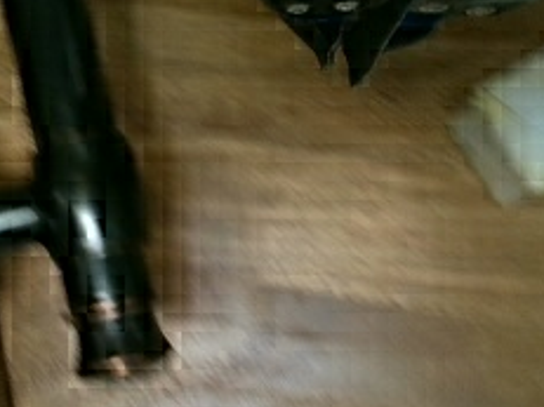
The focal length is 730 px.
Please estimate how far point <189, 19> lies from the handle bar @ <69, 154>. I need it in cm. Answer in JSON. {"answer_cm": 9.1}
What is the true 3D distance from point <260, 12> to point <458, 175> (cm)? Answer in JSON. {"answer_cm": 8.5}
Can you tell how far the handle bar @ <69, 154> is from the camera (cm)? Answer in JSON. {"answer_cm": 17.2}
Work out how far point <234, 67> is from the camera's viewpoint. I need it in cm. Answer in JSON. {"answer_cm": 24.4}
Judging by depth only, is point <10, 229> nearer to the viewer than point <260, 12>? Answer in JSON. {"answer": true}
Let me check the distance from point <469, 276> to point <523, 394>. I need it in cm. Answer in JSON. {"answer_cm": 3.9}
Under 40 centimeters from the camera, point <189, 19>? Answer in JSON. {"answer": true}
